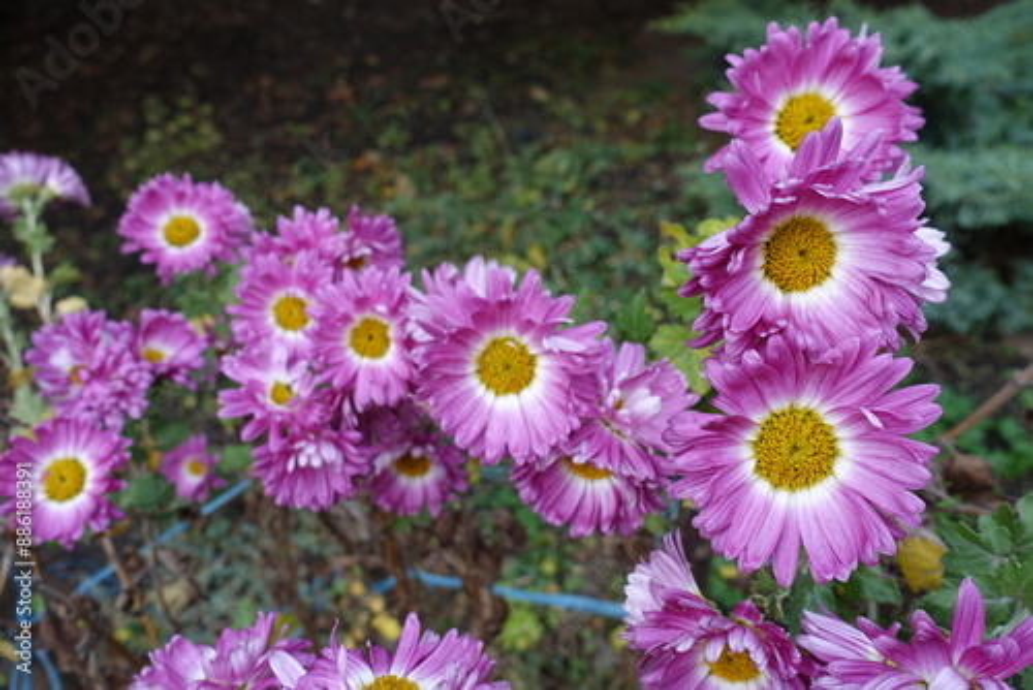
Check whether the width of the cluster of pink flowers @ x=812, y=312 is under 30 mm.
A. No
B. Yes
A. No

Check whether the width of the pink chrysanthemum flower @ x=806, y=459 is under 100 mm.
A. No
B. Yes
B. Yes

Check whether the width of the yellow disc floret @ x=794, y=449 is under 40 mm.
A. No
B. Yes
B. Yes

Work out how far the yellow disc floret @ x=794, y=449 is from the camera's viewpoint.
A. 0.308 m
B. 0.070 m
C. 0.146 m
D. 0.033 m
A. 0.308 m

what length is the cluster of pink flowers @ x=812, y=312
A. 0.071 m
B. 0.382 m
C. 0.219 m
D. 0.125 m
D. 0.125 m

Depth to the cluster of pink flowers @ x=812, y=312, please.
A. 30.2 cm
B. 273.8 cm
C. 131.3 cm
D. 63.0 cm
A. 30.2 cm

